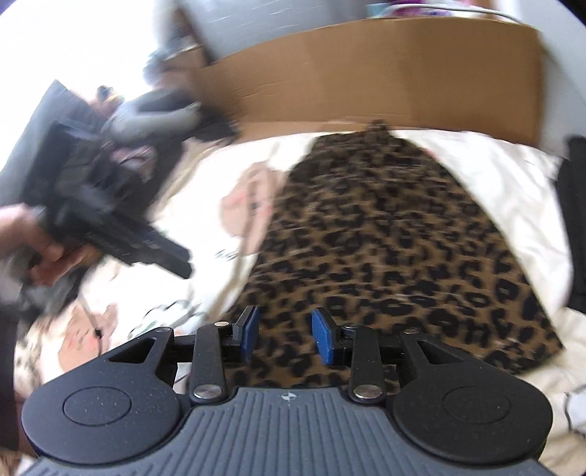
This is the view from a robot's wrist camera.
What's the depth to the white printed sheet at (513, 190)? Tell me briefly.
259 mm or so.
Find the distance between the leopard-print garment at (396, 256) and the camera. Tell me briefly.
The camera is 276 mm from the leopard-print garment at (396, 256).
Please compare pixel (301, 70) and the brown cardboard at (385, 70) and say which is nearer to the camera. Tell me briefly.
Should be the brown cardboard at (385, 70).
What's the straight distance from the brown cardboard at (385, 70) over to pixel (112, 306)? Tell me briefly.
Approximately 661 mm.
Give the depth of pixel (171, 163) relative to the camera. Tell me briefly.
About 607 mm.
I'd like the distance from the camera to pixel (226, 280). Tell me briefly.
Somewhere near 358 mm.
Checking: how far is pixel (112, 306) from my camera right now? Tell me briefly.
About 425 mm.
